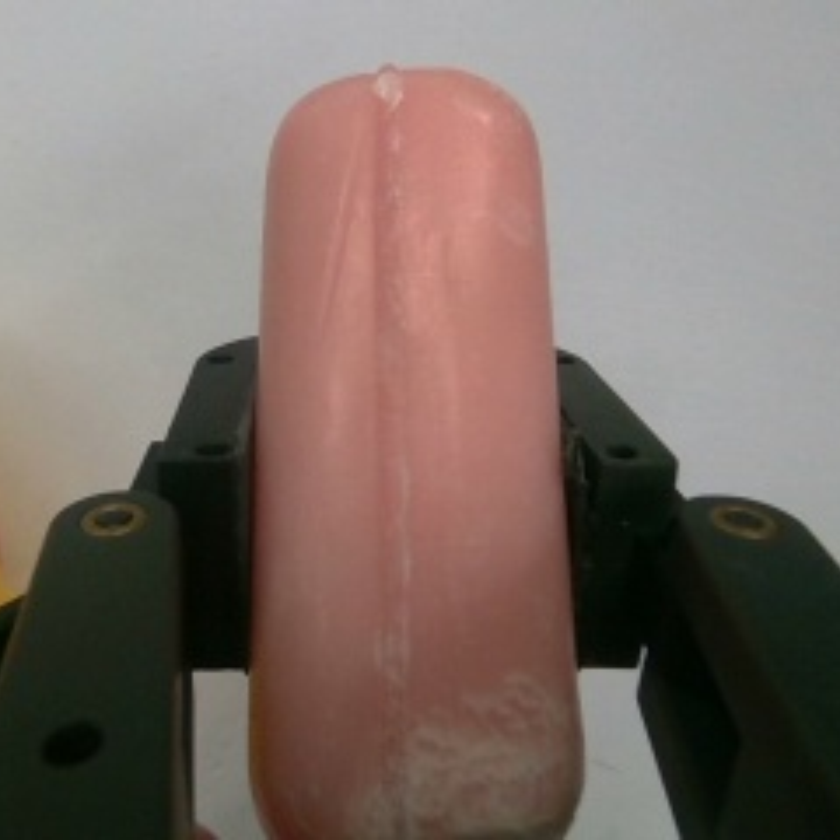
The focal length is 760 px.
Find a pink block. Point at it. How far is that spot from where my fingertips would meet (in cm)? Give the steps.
Where the fingertips would meet: pixel (370, 387), depth ≈ 10.8 cm
Pink block: pixel (414, 677), depth ≈ 7.3 cm
Forward = object depth - fingertip depth = 7.3 - 10.8 = -3.5 cm
Right of the fingertips ≈ 0.3 cm
Down from the fingertips ≈ 2.9 cm
Distance = √(forward² + right² + down²) = √((-3.5)² + 0.3² + 2.9²) = 4.6 cm
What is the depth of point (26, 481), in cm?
19.5
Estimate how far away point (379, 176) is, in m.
0.084
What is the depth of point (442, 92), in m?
0.088
